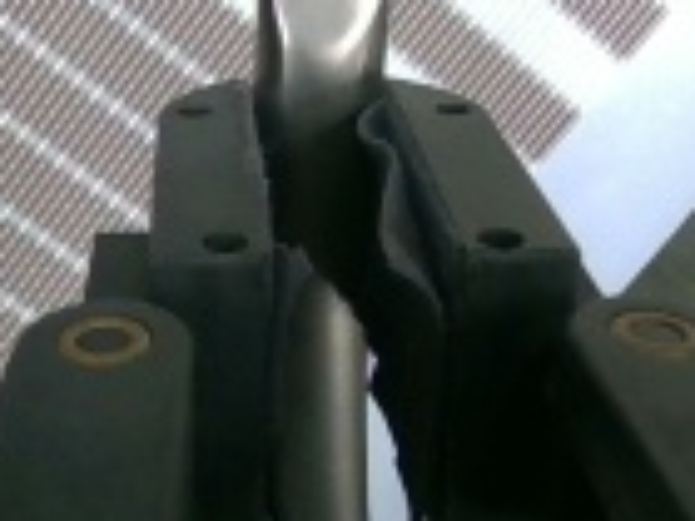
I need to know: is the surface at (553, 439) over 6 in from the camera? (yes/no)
no
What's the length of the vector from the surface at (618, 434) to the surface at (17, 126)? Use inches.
5.1 in
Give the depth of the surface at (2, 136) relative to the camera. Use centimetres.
17.3 cm
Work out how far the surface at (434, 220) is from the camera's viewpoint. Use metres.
0.088 m
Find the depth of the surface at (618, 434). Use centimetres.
7.2 cm
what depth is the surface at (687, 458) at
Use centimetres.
6.7 cm
